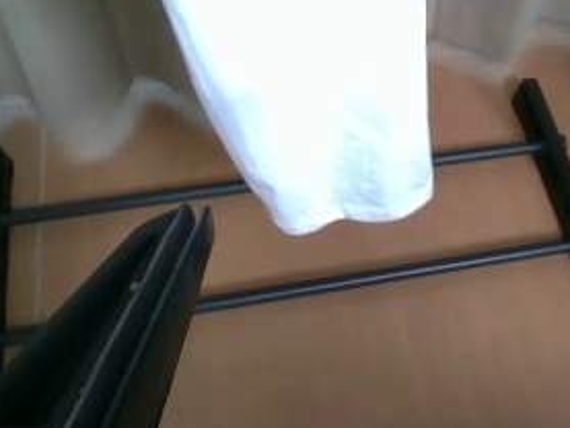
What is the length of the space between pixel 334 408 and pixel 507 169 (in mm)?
419

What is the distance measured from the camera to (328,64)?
38.4cm

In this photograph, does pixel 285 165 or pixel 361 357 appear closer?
pixel 285 165

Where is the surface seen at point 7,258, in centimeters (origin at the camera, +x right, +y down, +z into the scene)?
(-33.6, 5.6, 89.7)

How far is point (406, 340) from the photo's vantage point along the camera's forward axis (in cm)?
79.8

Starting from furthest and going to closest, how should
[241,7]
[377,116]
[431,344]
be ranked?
[431,344] > [377,116] > [241,7]

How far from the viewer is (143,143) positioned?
0.997 metres

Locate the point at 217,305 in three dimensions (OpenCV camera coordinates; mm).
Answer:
(-78, 110, 830)

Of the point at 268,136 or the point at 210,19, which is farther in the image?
the point at 268,136

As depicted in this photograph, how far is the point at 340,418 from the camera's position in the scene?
0.753 metres

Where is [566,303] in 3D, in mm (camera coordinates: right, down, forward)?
(355, 112, 804)

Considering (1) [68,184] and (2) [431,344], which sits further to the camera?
(1) [68,184]

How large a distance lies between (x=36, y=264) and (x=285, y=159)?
557 millimetres

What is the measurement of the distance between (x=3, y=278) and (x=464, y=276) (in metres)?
0.565

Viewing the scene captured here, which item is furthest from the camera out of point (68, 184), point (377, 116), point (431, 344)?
point (68, 184)

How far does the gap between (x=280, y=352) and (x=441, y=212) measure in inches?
11.25

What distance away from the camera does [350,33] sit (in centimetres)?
36.8

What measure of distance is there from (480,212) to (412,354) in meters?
0.229

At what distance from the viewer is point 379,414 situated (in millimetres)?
751

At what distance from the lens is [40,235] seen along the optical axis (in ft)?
3.038

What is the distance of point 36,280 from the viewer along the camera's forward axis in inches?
35.07

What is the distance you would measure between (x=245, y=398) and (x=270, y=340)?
0.245 ft

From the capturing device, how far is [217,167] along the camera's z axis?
95.8cm
